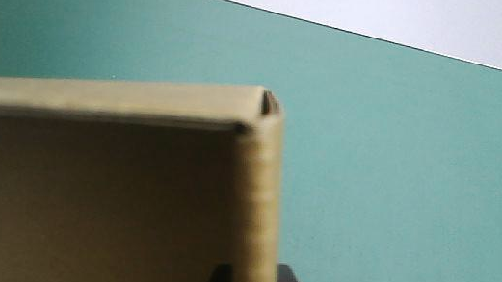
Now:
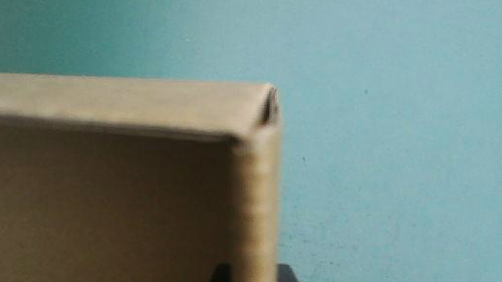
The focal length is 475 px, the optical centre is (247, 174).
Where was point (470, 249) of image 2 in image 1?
[351, 257]
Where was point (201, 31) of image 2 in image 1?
[115, 69]
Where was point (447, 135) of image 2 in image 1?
[331, 159]
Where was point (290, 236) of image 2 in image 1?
hidden
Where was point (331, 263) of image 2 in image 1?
hidden
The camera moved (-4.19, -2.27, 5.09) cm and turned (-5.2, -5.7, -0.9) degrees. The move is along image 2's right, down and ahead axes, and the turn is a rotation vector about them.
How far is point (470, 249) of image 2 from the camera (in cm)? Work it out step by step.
In image 1: (351, 257)
Lens distortion: small
With the camera's turn undone = (351, 257) rotated by (5.2, 5.7, 0.9) degrees = (399, 217)
Disparity in x = 399 - 470 = -71 px
Pixels from centre = 399 - 247 = 152 px
Depth = (focal length · move right - pixels from centre · move ahead) / disparity = (475 · (-4.19) - 152 · 5.09) / (-71) = (-1990.25 - 773.68) / (-71) = -2763.93 / (-71) = 38.9 cm
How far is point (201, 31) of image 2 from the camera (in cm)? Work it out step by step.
In image 1: (115, 69)
Lens distortion: small
With the camera's turn undone = (115, 69) rotated by (5.2, 5.7, 0.9) degrees = (164, 24)
Disparity in x = 164 - 201 = -37 px
Pixels from centre = 164 - 247 = -83 px
Depth = (focal length · move right - pixels from centre · move ahead) / disparity = (475 · (-4.19) - (-83) · 5.09) / (-37) = (-1990.25 - (-422.47)) / (-37) = -1567.78 / (-37) = 42.4 cm
